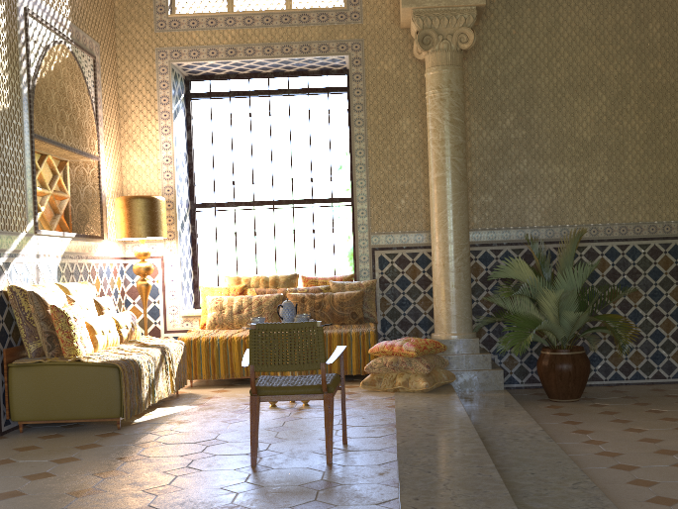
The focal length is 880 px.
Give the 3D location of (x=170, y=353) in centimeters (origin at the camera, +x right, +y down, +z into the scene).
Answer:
(-215, 126, 1125)

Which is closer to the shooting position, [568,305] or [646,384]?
[568,305]

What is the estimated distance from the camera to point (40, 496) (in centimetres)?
667

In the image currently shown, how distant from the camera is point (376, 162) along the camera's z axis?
13835 mm

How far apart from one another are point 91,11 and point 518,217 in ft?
23.2

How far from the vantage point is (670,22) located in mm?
13598

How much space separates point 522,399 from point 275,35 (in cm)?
678

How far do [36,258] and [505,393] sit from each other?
6.37m

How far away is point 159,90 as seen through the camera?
1404cm

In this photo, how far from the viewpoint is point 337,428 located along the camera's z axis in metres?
8.96

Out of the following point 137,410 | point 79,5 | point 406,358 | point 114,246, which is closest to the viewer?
point 137,410

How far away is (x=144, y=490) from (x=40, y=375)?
3.18 meters

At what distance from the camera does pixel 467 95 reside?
13.8 m

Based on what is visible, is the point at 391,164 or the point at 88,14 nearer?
the point at 88,14

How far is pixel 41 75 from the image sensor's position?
1095 centimetres

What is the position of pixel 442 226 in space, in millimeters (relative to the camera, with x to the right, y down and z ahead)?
(1530, -412, 12864)

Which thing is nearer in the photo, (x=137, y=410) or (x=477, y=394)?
(x=137, y=410)

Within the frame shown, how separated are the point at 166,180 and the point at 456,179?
4596 mm

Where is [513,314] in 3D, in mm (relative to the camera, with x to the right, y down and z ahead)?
(2585, 889, 12893)

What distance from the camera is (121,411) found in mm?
9348

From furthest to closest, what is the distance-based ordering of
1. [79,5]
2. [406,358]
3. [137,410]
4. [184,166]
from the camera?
[184,166] → [79,5] → [406,358] → [137,410]

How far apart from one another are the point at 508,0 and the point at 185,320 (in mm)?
7131

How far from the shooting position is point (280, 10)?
1391cm
